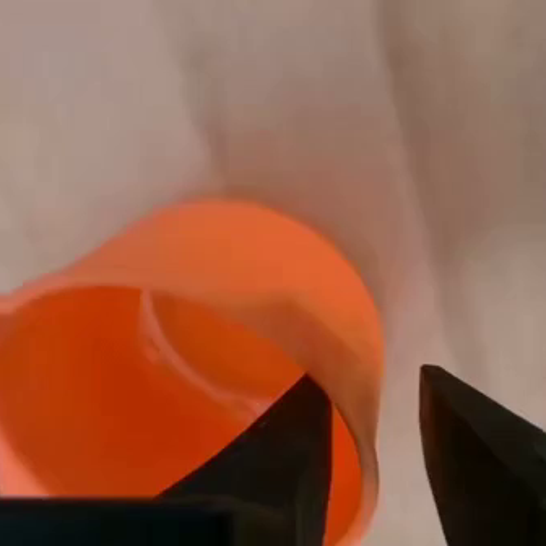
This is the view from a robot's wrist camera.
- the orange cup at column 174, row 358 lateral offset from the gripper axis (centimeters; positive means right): -5.6
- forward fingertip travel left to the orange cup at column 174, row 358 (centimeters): 4.2
